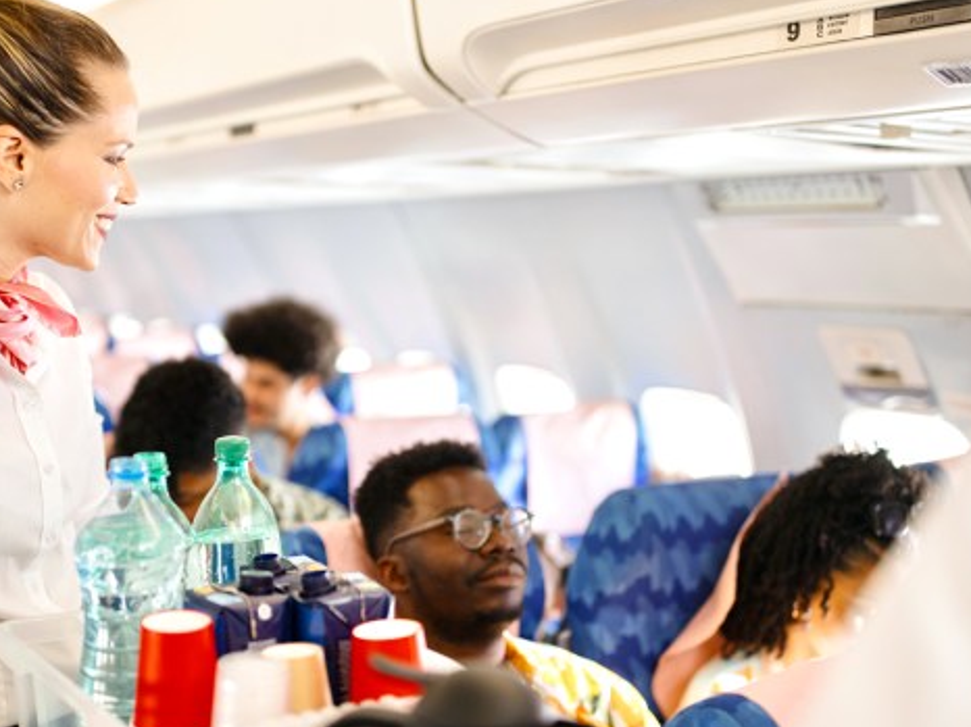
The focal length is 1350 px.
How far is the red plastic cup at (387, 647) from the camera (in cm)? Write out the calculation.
Opposite edges: (386, 619), (386, 698)
Real size ≈ 7.3 cm
Apparent size = 698 − 619 = 79 px
Depth = focal length × real size ÷ apparent size = 1350 × 7.3 ÷ 79 = 124.7 cm
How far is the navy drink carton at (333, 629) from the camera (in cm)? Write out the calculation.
Opposite edges: (341, 573), (341, 703)
Real size ≈ 12.7 cm
Apparent size = 703 − 573 = 130 px
Depth = focal length × real size ÷ apparent size = 1350 × 12.7 ÷ 130 = 131.9 cm
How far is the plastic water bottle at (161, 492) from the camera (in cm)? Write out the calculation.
Opposite edges: (145, 451), (187, 537)
Real size ≈ 11.3 cm
Apparent size = √((187 − 145)² + (537 − 451)²) = 96 px
Depth = focal length × real size ÷ apparent size = 1350 × 11.3 ÷ 96 = 158.9 cm
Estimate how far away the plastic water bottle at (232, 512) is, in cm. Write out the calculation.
Opposite edges: (237, 435), (228, 584)
Real size ≈ 18.6 cm
Apparent size = √((237 − 228)² + (584 − 435)²) = 149 px
Depth = focal length × real size ÷ apparent size = 1350 × 18.6 ÷ 149 = 168.5 cm
